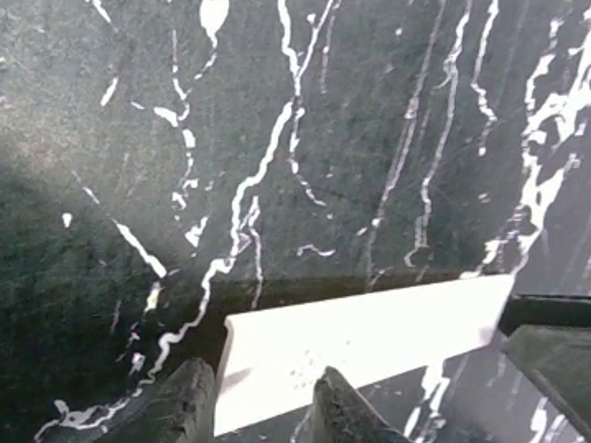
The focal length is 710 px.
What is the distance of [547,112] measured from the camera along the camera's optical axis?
23.5 cm

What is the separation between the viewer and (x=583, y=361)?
9.22 inches

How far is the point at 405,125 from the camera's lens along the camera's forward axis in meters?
0.180

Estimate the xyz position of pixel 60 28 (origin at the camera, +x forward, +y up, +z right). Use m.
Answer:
(0.105, 0.028, -0.034)

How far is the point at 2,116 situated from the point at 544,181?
0.200 metres

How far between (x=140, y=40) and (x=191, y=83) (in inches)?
0.53

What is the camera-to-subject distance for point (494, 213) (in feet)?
0.774

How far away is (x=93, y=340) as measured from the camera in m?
0.132

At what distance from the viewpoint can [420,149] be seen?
18.8cm

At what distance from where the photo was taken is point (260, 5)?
131 millimetres

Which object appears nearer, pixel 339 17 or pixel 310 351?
pixel 339 17

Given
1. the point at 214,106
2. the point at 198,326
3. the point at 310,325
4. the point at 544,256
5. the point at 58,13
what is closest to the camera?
the point at 58,13

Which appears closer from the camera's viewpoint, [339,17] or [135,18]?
[135,18]

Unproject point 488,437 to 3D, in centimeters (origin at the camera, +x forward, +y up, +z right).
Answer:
(33.1, -10.2, 9.1)

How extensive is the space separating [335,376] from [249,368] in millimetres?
43

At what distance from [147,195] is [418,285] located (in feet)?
0.372

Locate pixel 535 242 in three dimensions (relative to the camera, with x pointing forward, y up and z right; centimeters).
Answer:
(27.2, -0.9, 9.0)

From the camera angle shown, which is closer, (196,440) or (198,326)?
(196,440)

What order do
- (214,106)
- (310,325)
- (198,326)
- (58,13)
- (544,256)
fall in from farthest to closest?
(544,256), (310,325), (198,326), (214,106), (58,13)

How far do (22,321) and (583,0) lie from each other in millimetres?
187

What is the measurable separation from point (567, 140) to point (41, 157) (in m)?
0.198

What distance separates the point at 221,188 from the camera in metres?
0.141

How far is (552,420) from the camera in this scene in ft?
1.327
